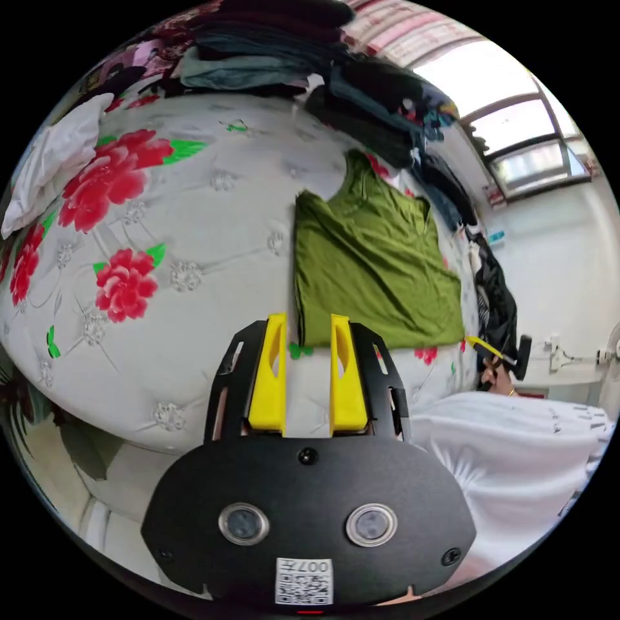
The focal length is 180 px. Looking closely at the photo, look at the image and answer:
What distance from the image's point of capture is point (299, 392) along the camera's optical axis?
0.21m

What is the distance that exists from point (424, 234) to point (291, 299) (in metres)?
0.45

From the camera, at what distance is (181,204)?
0.545ft

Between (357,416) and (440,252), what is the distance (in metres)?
0.61

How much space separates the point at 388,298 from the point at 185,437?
35.6 centimetres

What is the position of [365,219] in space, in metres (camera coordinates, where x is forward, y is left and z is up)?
(0.307, -0.098, 0.180)

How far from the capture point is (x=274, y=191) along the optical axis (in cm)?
22.9

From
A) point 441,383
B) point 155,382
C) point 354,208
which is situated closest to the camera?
point 155,382

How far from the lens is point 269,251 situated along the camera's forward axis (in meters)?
0.22

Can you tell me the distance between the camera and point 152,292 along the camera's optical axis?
147mm

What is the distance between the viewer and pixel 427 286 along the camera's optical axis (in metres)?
0.38

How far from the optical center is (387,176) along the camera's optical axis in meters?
0.40

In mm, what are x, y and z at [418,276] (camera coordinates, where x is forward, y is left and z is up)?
(361, -235, 89)

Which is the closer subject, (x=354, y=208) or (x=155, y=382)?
(x=155, y=382)

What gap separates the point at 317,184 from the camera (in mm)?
271

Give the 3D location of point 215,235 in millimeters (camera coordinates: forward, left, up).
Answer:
(186, 116, 95)

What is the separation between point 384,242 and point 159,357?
38.1 cm

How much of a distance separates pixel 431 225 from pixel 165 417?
0.73 m

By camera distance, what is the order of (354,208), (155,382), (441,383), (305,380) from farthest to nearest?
(441,383)
(354,208)
(305,380)
(155,382)

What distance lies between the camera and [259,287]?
20.6 cm

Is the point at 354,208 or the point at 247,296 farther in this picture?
the point at 354,208

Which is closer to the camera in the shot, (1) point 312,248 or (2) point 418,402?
(1) point 312,248
